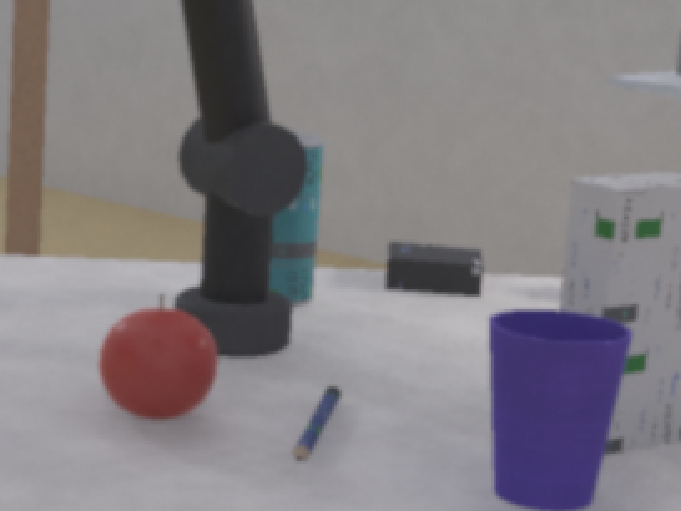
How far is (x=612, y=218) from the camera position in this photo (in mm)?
1118

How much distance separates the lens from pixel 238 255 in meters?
1.317

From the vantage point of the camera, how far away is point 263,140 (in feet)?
4.239

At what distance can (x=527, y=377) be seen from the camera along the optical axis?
3.356 feet

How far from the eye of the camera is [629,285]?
3.724 feet

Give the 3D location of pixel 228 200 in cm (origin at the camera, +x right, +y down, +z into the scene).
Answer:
(-7.8, -3.8, 130.3)

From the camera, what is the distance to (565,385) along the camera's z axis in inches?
40.09

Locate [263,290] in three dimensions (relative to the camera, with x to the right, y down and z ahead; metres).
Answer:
(-0.055, 0.025, 1.334)

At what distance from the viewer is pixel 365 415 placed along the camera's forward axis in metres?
1.201

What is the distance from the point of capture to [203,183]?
1318mm

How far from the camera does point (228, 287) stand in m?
1.321

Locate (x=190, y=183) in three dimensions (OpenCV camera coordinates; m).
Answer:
(-0.107, -0.052, 1.339)
